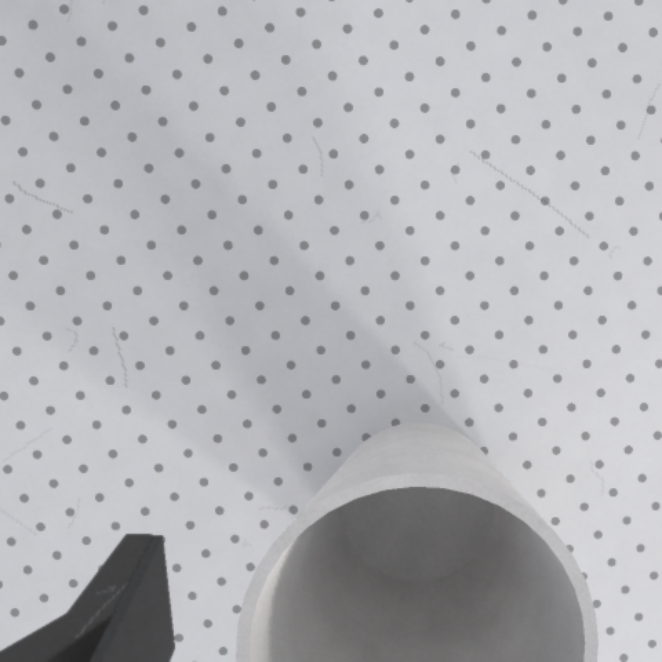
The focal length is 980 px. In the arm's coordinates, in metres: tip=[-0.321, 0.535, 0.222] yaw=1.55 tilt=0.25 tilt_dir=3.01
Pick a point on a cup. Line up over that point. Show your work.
Cup: pixel (418, 566)
Where the gripper would land: (457, 385)
Error right in the image: about -0.013 m
Error up in the image: about -0.060 m
Image right, in the arm's axes = (cos(yaw), sin(yaw)) = (cos(1.55), sin(1.55)) = (0.021, 1.000)
Image up, in the arm's axes = (-sin(yaw), cos(yaw)) = (-1.000, 0.021)
Move = error right * image right + error up * image up = -0.013 * (0.021, 1.000) + (-0.060) * (-1.000, 0.021) = (0.060, -0.014) m
Target = tip + move = (-0.321, 0.535) + (0.060, -0.014) = (-0.261, 0.521) m
Length of the move = sqrt(0.060^2 + (-0.014)^2) = 0.062 m
Lined up already (within 0.02 m)? 0.062 >= 0.02, so no
